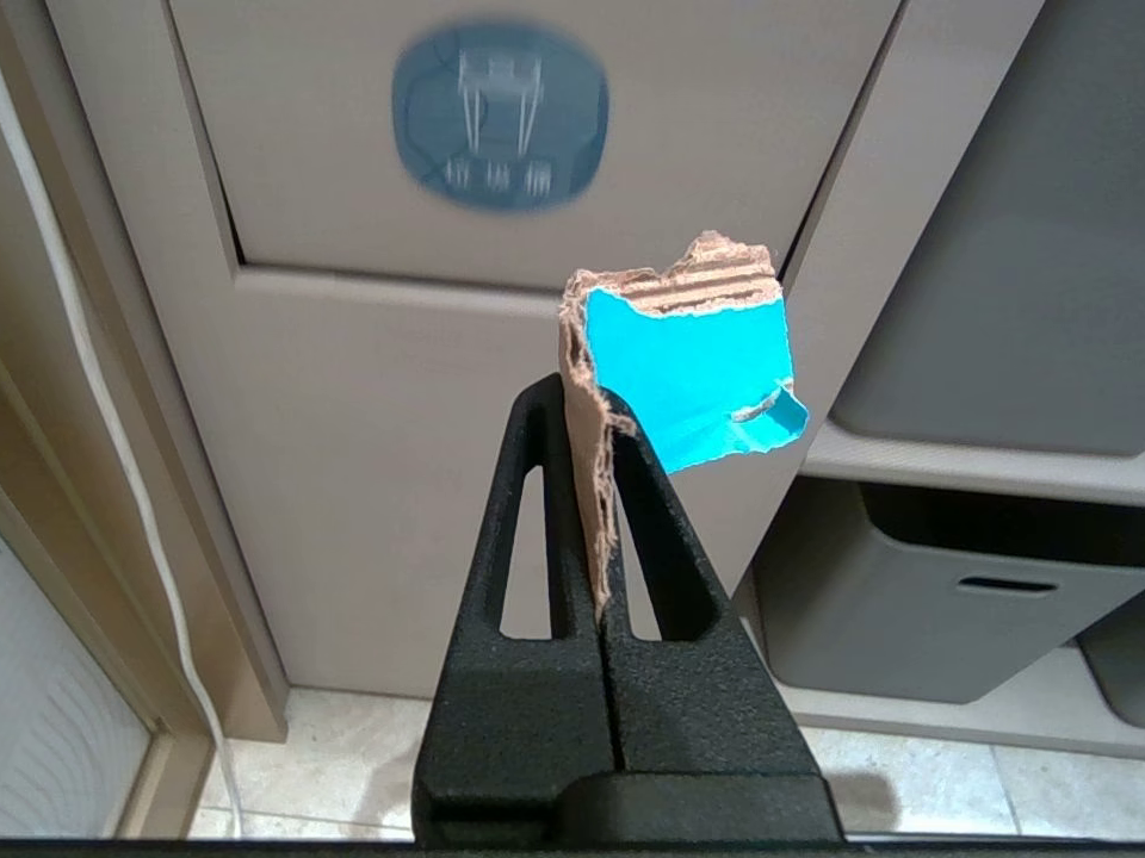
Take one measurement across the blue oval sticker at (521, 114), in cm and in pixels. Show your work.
Real span ≈ 10.0 cm
Edges: (391, 114), (608, 114)
Span in the image = 608 − 391 = 217 px
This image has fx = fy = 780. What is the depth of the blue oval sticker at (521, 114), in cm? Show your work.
Distance = focal length × real span ÷ span in the image = 780 × 10.0 ÷ 217 = 35.9 cm
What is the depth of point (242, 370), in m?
0.484
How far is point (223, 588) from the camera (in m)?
0.622
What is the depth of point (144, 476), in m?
0.495
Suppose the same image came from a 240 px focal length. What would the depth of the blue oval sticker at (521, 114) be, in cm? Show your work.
Distance = focal length × real span ÷ span in the image = 240 × 10.0 ÷ 217 = 11.1 cm
